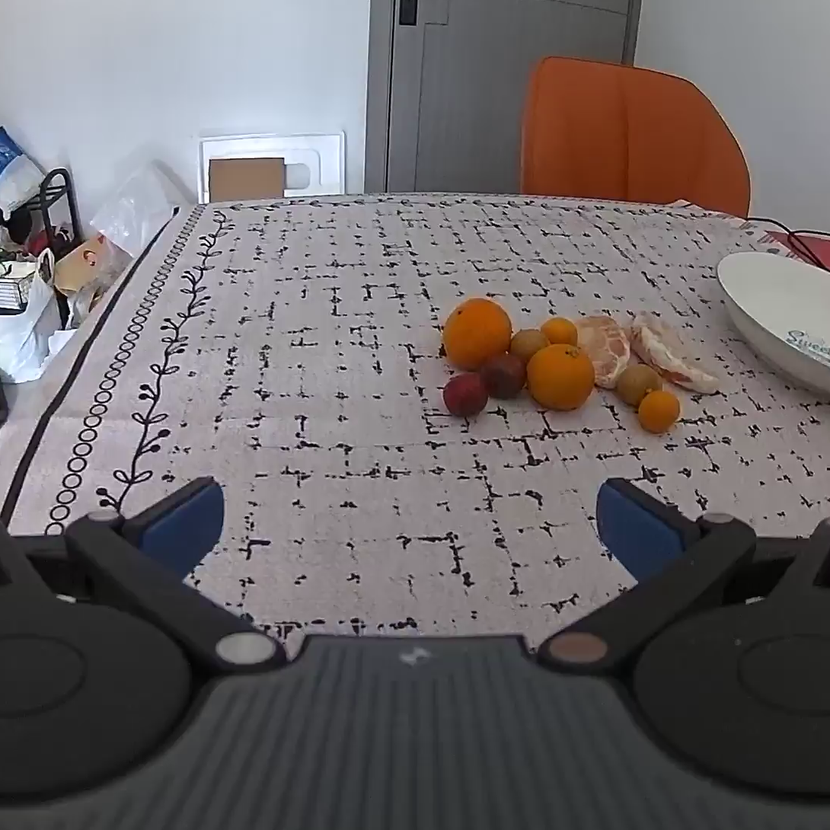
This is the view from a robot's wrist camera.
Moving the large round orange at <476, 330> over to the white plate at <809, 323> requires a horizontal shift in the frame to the right.
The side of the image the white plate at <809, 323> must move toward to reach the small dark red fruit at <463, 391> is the left.
